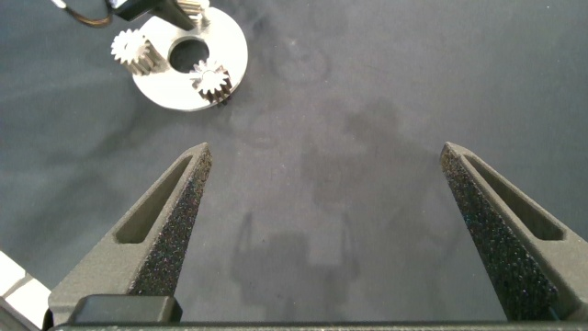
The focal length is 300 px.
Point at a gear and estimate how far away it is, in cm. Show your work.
Pixel: (135, 54)
Endpoints: (122, 64), (148, 41)
Size in the image = sqrt((148 - 122)**2 + (64 - 41)**2) = 35 px
Physical size ~ 3.9 cm
Distance from the camera = focal length * physical size / size in the image = 300 * 3.9 / 35 = 33.4 cm
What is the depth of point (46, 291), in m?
0.304
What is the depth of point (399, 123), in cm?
35.3
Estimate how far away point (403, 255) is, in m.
0.322
